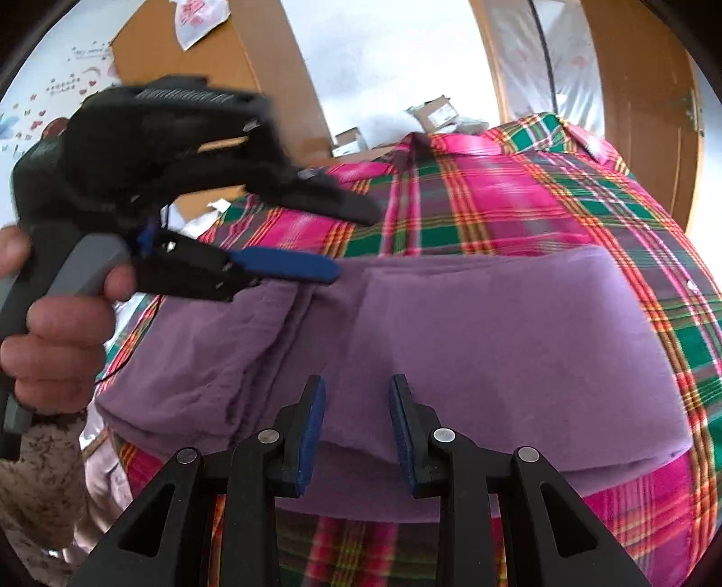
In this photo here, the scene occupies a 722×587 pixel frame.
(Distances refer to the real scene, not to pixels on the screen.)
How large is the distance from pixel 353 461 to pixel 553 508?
0.275 feet

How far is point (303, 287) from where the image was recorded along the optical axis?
19.3cm

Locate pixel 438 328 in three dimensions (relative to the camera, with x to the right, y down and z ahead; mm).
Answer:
(39, 9, 135)

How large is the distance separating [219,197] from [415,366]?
1.39m

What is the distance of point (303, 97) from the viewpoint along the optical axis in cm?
109.4

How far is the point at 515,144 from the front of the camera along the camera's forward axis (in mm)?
362

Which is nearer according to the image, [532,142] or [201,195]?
[532,142]

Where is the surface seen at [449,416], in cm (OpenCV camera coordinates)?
(3.7, 4.4, 10.4)

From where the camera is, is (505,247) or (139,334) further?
(139,334)

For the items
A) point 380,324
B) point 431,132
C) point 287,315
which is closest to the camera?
point 380,324

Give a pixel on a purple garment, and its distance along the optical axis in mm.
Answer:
[496, 342], 120 mm

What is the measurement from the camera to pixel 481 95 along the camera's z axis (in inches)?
39.91

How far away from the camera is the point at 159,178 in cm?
7.4

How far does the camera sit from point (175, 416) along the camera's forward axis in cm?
13.4

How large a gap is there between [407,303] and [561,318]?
85 mm

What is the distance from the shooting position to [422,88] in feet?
3.56

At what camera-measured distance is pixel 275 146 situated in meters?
0.08

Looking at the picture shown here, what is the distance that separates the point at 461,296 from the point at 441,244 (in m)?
0.11

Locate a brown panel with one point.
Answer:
(189, 54)
